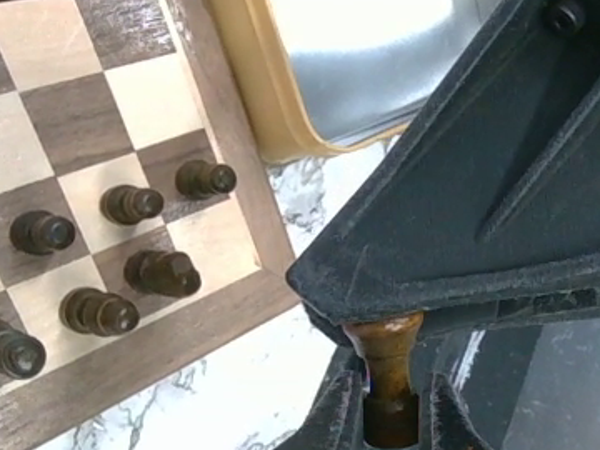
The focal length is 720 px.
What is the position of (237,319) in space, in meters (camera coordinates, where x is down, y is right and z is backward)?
(0.040, -0.025, -0.314)

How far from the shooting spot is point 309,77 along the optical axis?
36.2 cm

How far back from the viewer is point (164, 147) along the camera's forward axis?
0.297 metres

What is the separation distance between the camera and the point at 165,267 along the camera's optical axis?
266 mm

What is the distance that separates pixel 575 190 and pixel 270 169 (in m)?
0.235

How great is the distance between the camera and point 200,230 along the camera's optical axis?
30.5cm

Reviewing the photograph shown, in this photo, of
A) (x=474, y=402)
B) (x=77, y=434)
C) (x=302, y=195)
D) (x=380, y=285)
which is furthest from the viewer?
(x=474, y=402)

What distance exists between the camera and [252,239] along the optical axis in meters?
0.318

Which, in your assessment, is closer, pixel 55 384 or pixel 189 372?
pixel 55 384

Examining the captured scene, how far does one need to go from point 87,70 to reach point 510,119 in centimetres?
18.9

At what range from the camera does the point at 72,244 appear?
276mm

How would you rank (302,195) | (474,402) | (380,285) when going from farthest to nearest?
(474,402)
(302,195)
(380,285)

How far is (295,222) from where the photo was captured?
0.361 metres

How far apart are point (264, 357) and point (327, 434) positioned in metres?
0.248

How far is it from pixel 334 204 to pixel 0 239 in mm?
161

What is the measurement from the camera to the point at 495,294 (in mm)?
128

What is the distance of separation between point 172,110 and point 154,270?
6.5 centimetres

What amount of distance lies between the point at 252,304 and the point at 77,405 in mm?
80

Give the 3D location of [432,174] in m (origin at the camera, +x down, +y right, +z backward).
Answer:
(-0.010, 0.025, -0.136)

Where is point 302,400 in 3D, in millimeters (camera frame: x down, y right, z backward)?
(88, 2, -361)

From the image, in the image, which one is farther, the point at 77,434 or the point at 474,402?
the point at 474,402

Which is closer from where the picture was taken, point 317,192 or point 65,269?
point 65,269

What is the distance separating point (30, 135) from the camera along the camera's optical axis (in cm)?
27.1
